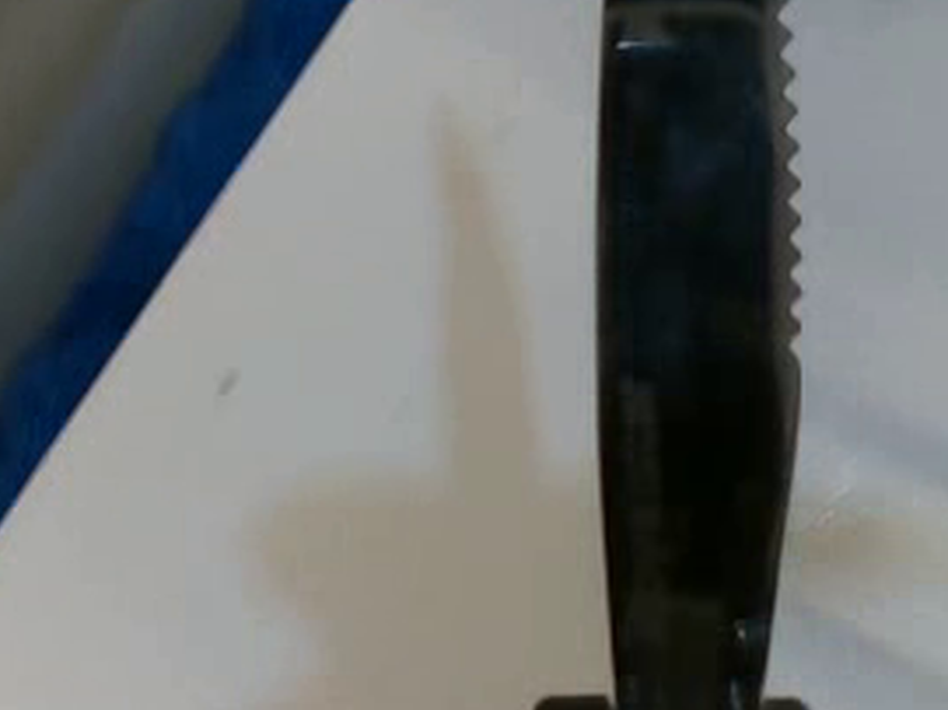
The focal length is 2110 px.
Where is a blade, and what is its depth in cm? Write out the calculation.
Pixel: (697, 187)
Edges: (599, 234), (792, 234)
Span in pixels = 792 − 599 = 193 px
Actual span ≈ 1.4 cm
Distance from the camera = focal length × actual span ÷ span in pixels = 2110 × 1.4 ÷ 193 = 15.3 cm
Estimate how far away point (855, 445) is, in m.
0.404
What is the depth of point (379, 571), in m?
0.435
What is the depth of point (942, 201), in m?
0.405
